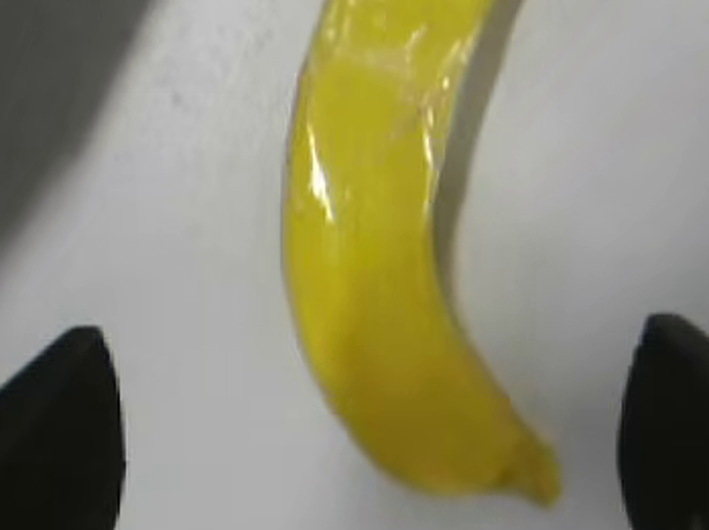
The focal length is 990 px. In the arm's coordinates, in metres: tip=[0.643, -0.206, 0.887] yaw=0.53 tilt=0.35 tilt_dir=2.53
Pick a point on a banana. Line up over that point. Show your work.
Banana: at (380, 197)
Where the gripper would land: (426, 283)
Error right in the picture ≈ -0.010 m
Error up in the picture ≈ 0.017 m
Picture right, in the arm's axes = (cos(yaw), sin(yaw)) = (cos(0.53), sin(0.53)) = (0.863, 0.506)
Picture up, in the arm's axes = (-sin(yaw), cos(yaw)) = (-0.506, 0.863)
Move = error right × picture right + error up × picture up = -0.010 × (0.863, 0.506) + 0.017 × (-0.506, 0.863) = (-0.017, 0.010) m
Goal = tip + move = (0.643, -0.206) + (-0.017, 0.010) = (0.626, -0.196) m
Length of the move = √((-0.017)² + 0.010²) = 0.01972 m
Lined up before moving (within 0.02 m)? 0.01972 < 0.02, so yes
